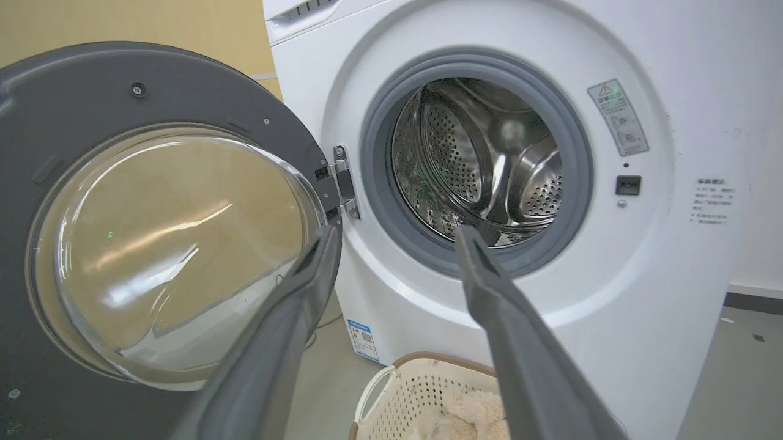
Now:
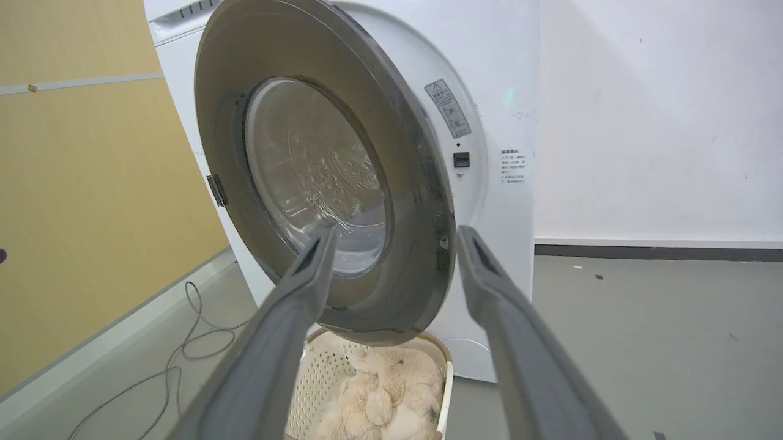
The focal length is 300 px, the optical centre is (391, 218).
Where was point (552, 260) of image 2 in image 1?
hidden
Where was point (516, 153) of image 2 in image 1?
[721, 184]
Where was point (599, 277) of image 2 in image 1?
[759, 338]
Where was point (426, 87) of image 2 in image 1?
[589, 88]
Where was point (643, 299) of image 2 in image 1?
out of view
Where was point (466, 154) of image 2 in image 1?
[636, 178]
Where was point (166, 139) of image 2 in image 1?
hidden
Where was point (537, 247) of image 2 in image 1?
hidden
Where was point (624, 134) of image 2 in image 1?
out of view
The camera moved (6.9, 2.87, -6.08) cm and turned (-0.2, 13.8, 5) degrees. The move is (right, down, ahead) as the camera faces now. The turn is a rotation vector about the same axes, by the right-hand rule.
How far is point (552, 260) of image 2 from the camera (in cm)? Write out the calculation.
In image 1: hidden, so can't triangulate
Depth by eye ≈ 96.3 cm
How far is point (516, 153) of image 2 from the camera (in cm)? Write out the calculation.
In image 1: (721, 184)
Lens distortion: too large to triangulate
Depth by eye ≈ 39.0 cm
